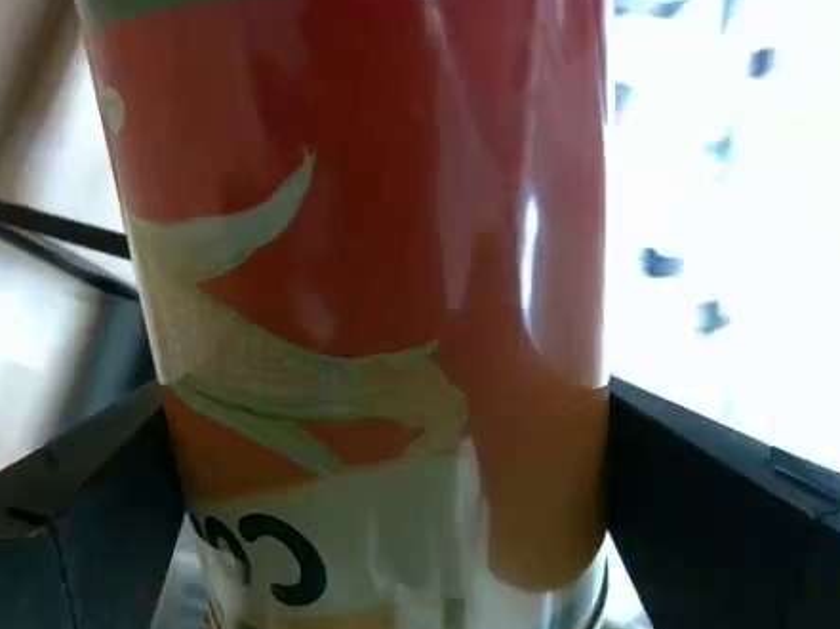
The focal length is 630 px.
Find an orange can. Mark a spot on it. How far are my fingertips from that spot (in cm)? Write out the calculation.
Where the fingertips would meet: at (407, 405), depth: about 10.9 cm
Orange can: at (355, 100), depth: about 5.8 cm
Forward = object depth - fingertip depth = 5.8 - 10.9 = -5.1 cm
Right of the fingertips: about -1.0 cm
Down from the fingertips: about -3.7 cm
Straight-line distance = sqrt(forward^2 + right^2 + down^2) = sqrt((-5.1)^2 + (-1.0)^2 + (-3.7)^2) = 6.4 cm
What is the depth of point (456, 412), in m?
0.068
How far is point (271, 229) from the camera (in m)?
0.065
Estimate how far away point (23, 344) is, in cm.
39.6
